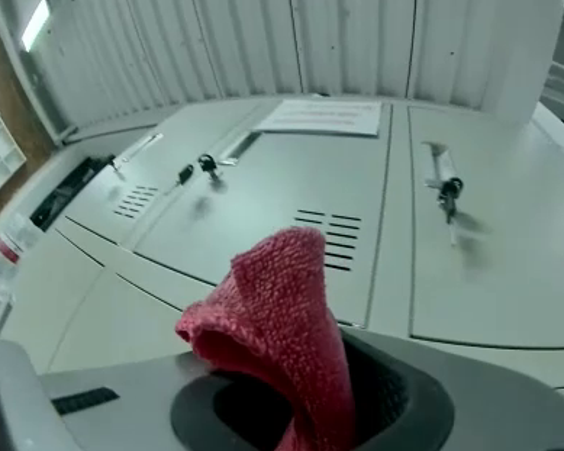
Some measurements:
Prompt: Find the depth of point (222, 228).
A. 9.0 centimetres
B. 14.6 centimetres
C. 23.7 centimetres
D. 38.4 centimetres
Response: C

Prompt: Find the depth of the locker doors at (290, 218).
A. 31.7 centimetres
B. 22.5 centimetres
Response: B

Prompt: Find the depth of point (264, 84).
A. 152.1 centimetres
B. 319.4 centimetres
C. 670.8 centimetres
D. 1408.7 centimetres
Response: A

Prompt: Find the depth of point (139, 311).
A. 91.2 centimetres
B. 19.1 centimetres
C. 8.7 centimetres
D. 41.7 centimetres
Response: B

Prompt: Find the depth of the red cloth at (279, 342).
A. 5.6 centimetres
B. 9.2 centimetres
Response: A

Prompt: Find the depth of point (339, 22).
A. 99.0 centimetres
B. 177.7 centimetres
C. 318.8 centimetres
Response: A

